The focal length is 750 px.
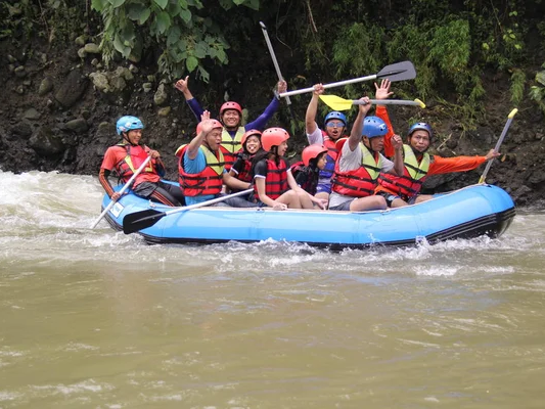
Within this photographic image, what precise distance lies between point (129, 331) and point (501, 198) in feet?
11.7

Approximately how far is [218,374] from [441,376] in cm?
102

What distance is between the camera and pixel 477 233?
244 inches

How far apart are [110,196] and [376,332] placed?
427cm

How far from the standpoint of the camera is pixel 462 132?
945cm

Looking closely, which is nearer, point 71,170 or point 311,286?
point 311,286

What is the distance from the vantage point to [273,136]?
6.66m

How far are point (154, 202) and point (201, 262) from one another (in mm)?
1667

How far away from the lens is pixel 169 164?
10.8 m

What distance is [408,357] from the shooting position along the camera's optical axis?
3670 mm

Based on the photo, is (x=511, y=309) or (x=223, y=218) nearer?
(x=511, y=309)

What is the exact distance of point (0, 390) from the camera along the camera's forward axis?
131 inches

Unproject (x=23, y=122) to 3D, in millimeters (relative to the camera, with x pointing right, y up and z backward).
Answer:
(-3742, 1235, -11372)

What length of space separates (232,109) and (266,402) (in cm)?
476

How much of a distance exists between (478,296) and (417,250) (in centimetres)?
137

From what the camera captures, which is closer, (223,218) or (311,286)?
(311,286)

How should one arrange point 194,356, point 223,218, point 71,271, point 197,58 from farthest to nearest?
1. point 197,58
2. point 223,218
3. point 71,271
4. point 194,356

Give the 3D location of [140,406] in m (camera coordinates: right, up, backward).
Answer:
(-0.55, -0.85, -3.18)

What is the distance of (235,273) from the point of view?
17.8ft

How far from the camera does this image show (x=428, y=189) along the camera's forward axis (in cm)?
952

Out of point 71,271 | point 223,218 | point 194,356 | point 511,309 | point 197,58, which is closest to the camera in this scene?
point 194,356

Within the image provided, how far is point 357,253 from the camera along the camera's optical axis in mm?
6111

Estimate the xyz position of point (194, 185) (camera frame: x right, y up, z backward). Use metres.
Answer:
(-0.73, 0.18, -7.09)
